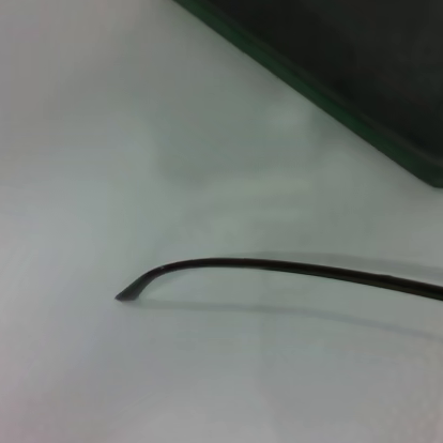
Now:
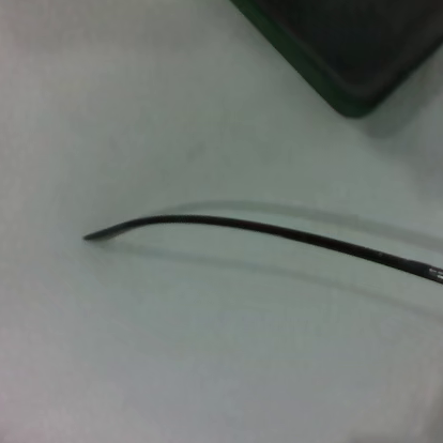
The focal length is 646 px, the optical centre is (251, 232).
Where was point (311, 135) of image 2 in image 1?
[411, 204]
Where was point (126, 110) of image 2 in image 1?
[243, 204]
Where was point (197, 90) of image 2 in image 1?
[302, 179]
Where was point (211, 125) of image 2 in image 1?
[317, 207]
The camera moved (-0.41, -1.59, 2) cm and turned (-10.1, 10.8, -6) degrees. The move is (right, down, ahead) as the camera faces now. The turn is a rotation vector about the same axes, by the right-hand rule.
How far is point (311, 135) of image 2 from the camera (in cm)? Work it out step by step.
Match in image 1: (411, 204)
Lens distortion: small
Without the rotation = (411, 204) rotated by (10.1, -10.8, 6) degrees = (296, 101)
Shift in y = 101 - 135 = -34 px
Pixels from centre = 101 - 232 = -131 px
Depth = (focal length * move down - pixels from centre * move ahead) / shift = (646 * (-1.59) - (-131) * 2) / (-34) = (-1027.14 - (-262)) / (-34) = -765.14 / (-34) = 22.5 cm
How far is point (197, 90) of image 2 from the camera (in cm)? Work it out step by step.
Match in image 1: (302, 179)
Lens distortion: small
Without the rotation = (302, 179) rotated by (10.1, -10.8, 6) degrees = (191, 60)
Shift in y = 60 - 90 = -30 px
Pixels from centre = 60 - 232 = -172 px
Depth = (focal length * move down - pixels from centre * move ahead) / shift = (646 * (-1.59) - (-172) * 2) / (-30) = (-1027.14 - (-344)) / (-30) = -683.14 / (-30) = 22.8 cm
